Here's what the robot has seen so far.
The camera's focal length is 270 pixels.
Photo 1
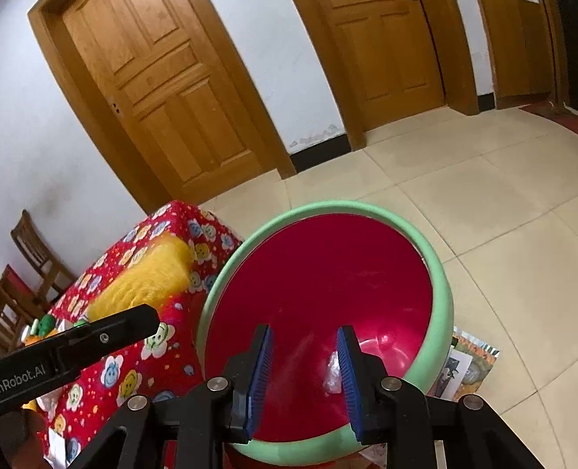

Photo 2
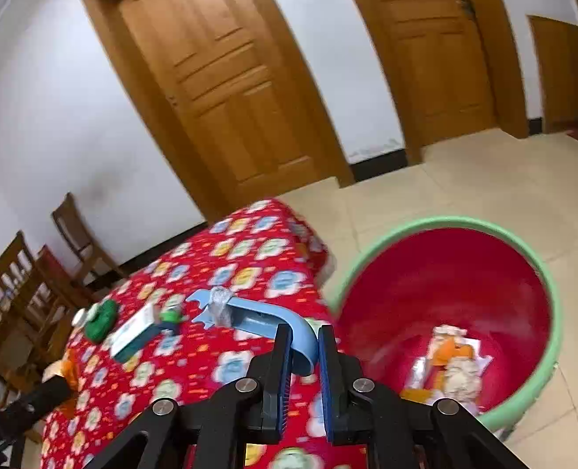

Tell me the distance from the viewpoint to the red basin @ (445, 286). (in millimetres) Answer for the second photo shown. 326
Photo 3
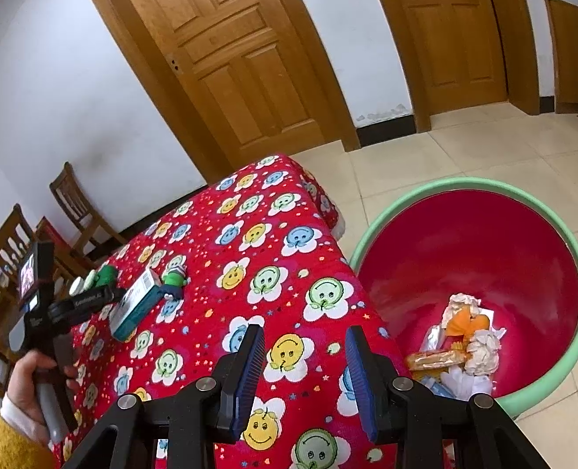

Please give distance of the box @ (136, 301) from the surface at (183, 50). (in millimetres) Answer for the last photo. 1664
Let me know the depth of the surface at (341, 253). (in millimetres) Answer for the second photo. 1154
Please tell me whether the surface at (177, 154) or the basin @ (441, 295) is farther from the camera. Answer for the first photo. surface at (177, 154)
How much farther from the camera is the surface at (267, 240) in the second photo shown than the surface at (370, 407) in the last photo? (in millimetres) 295
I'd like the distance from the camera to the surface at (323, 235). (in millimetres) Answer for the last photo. 248
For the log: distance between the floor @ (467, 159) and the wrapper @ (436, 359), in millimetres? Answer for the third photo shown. 1155
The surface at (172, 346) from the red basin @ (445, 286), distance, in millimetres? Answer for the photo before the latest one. 363
